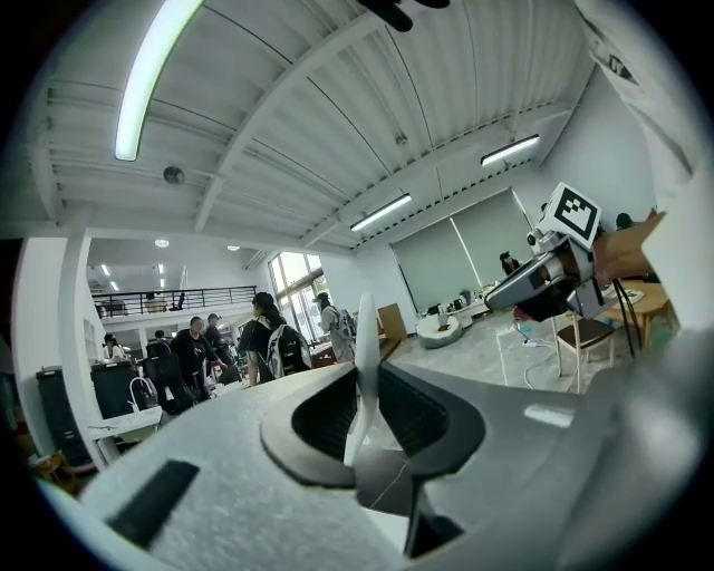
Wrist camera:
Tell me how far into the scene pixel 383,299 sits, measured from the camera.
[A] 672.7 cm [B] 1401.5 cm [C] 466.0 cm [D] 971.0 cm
C
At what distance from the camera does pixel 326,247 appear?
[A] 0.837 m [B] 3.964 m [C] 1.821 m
B
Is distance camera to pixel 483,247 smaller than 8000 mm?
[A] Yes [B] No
A
